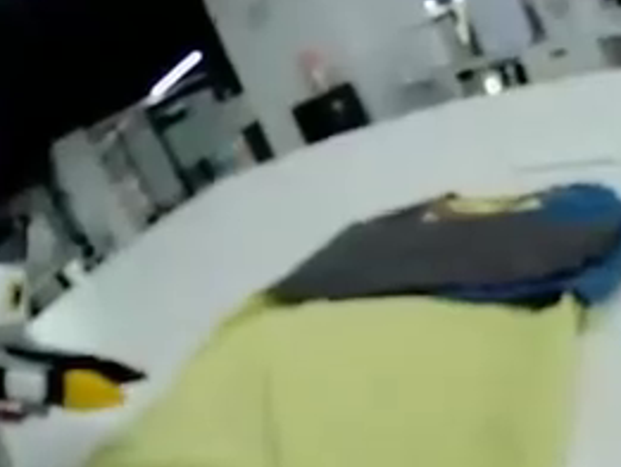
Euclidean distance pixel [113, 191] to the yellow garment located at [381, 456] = 639 cm
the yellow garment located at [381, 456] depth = 22 cm
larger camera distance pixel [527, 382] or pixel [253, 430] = pixel [253, 430]
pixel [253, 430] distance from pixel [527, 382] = 17 cm
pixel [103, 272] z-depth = 147 cm
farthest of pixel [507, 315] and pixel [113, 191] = pixel [113, 191]
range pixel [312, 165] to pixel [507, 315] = 97 cm
